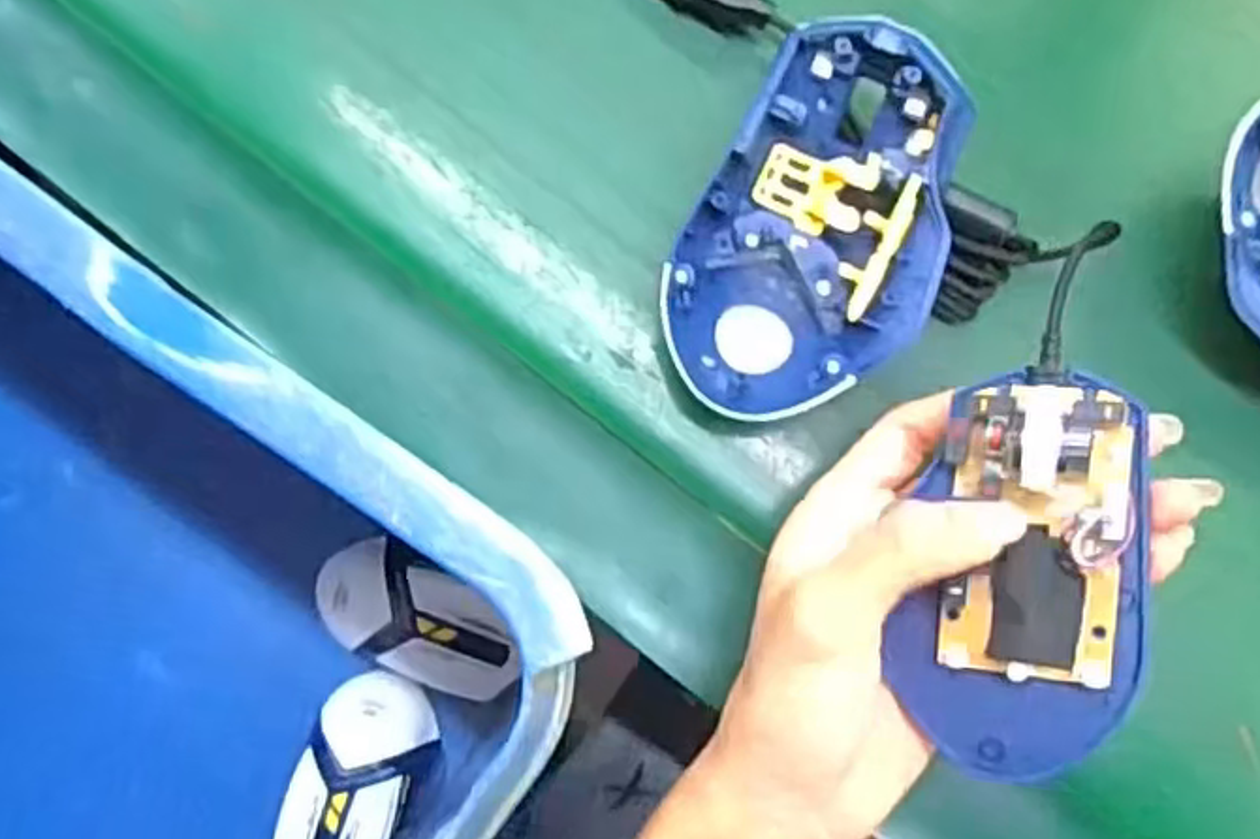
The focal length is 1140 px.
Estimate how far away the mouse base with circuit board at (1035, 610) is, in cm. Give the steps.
Edge pixels: (1076, 376), (1009, 785)
True size ≈ 11.4 cm
Apparent size = √((1076 - 1009)² + (785 - 376)²) = 414 px
Distance = focal length × true size / apparent size = 1140 × 11.4 / 414 = 31.4 cm
